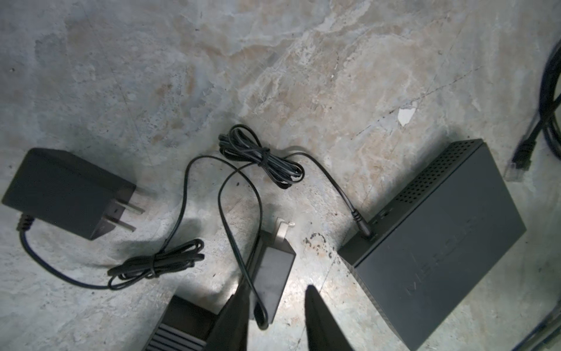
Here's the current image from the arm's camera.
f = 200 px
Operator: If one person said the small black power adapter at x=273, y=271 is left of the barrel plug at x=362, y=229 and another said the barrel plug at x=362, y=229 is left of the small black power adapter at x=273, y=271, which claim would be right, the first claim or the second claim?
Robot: The first claim
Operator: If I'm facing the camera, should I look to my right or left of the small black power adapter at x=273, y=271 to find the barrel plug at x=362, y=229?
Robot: Left
